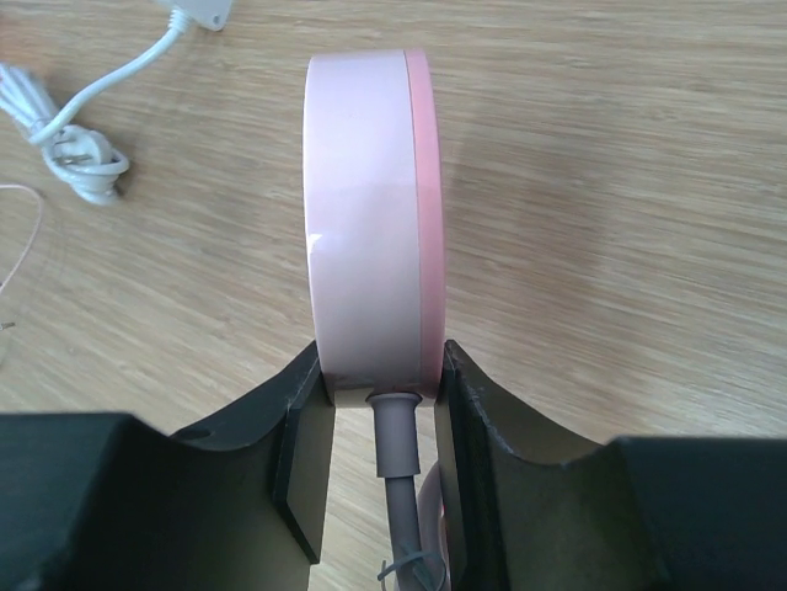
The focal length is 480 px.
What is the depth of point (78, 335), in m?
0.398
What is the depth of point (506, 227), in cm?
24.7
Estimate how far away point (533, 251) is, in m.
0.241
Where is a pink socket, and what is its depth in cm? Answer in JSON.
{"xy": [373, 200], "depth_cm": 9.5}
